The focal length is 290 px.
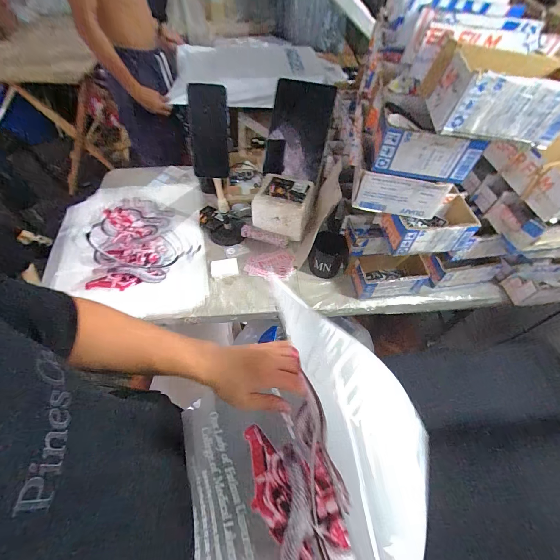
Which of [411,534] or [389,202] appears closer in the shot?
[411,534]

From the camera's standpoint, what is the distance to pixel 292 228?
79.0 centimetres

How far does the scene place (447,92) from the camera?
389mm

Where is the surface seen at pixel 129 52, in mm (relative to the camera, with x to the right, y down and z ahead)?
(-638, -964, 1210)

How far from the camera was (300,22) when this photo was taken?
1647 millimetres

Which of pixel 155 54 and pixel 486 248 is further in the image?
pixel 155 54

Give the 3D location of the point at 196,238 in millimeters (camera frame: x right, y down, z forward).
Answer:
(-245, -123, 843)

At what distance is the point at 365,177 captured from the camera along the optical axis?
1.622 ft

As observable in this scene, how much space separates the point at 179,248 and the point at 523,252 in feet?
2.720

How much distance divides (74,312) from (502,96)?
595 mm

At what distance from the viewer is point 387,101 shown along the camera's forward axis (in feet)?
1.605

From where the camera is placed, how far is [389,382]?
27.6cm

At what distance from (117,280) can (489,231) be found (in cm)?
91.4

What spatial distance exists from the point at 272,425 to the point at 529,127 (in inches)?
21.33

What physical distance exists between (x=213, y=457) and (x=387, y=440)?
0.280 meters

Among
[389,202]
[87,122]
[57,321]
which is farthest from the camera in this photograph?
[87,122]

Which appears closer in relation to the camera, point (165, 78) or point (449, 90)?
point (449, 90)

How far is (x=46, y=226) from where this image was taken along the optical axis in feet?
3.317

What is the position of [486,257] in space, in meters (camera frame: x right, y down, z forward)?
(0.496, -0.054, 0.688)

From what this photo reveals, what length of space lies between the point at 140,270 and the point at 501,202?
87.3cm

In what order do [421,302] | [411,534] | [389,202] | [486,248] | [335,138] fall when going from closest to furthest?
1. [411,534]
2. [389,202]
3. [486,248]
4. [421,302]
5. [335,138]

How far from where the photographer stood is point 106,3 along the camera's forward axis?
1.159m

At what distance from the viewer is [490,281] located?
74.3cm
